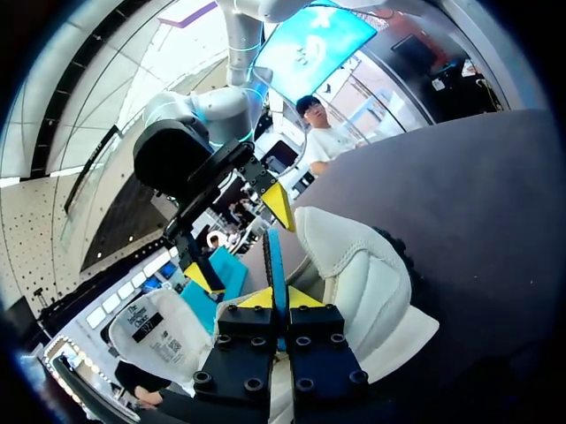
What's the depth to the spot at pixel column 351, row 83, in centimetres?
275.2 centimetres.

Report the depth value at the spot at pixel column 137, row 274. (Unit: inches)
199.3 inches.

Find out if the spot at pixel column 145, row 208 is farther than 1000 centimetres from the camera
No.

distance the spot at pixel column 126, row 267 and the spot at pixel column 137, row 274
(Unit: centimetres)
52.6 centimetres.

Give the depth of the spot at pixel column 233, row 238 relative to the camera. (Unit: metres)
2.362 metres.

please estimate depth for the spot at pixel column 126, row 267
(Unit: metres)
4.933 metres.

